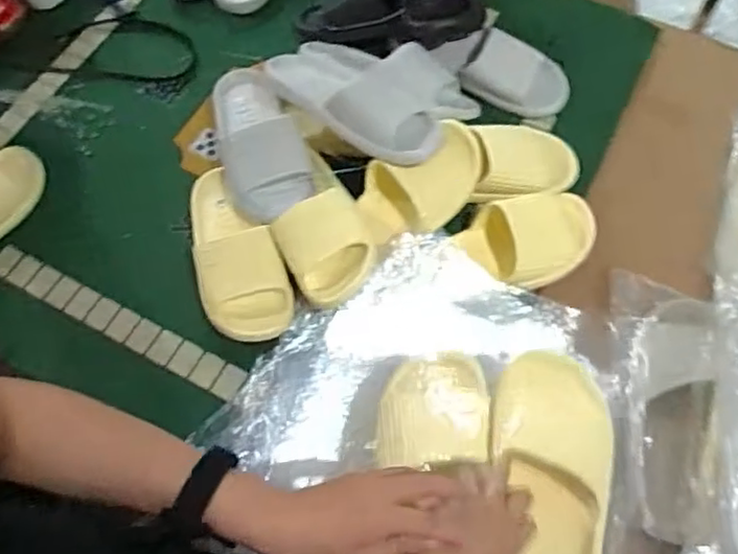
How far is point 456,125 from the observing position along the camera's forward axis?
0.821m

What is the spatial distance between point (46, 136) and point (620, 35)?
32.20 inches

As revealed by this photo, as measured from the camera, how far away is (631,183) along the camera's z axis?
41.02 inches

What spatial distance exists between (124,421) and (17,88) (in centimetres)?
66.8

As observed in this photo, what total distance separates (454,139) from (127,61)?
492mm

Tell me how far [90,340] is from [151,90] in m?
0.362

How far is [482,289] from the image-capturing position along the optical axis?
0.790 m

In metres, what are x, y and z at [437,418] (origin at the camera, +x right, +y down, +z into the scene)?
(0.061, 0.125, 0.602)

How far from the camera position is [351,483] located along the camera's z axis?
499 millimetres

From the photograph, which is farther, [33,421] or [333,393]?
[333,393]

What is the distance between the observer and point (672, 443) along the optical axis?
2.214 feet

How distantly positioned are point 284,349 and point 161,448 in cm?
29.1

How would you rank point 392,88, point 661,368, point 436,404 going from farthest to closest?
point 392,88, point 661,368, point 436,404

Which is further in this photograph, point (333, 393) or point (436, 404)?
point (333, 393)

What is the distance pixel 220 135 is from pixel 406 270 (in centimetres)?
31.9

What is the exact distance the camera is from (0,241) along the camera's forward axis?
2.758 ft

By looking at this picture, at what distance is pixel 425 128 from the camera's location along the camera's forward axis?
80.7 cm

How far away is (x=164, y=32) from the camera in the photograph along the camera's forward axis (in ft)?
3.231

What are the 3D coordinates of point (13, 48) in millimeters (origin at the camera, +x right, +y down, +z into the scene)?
(-501, -321, 958)

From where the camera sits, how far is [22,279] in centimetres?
81.9

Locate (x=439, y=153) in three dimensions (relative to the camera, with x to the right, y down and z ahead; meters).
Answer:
(0.081, -0.143, 0.784)

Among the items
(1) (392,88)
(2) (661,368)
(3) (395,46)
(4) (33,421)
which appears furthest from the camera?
(3) (395,46)
